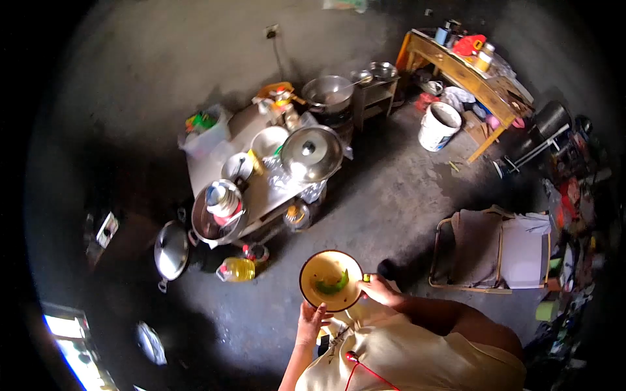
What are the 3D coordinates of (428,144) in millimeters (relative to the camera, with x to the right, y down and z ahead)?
(885, -494, 1584)

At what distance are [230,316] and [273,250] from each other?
2.217 ft

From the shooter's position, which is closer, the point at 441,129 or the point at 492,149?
the point at 441,129

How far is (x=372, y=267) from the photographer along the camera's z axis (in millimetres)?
1316

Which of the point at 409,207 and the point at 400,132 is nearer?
the point at 409,207

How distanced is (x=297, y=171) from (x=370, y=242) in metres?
0.776

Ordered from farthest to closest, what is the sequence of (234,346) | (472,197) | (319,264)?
(472,197) > (234,346) > (319,264)

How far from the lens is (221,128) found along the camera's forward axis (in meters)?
1.009

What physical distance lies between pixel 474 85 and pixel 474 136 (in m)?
0.536

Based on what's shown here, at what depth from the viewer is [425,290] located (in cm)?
122.2

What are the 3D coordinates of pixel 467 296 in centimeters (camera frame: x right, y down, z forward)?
(94.4, 65.9, 100.1)

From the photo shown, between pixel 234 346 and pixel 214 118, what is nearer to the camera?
pixel 214 118

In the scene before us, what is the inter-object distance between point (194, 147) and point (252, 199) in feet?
1.719

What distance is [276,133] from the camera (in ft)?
3.324

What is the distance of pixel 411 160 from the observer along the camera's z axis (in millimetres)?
1642

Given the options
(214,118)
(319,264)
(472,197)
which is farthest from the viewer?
(472,197)

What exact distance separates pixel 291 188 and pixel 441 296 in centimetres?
124.5

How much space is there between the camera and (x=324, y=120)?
4.451ft

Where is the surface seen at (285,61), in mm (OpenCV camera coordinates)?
(-289, -918, 1069)

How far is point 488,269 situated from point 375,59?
201.2 cm

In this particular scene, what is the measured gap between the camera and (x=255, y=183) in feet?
3.316

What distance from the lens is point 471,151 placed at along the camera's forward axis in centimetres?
163.6

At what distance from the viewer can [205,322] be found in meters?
1.194
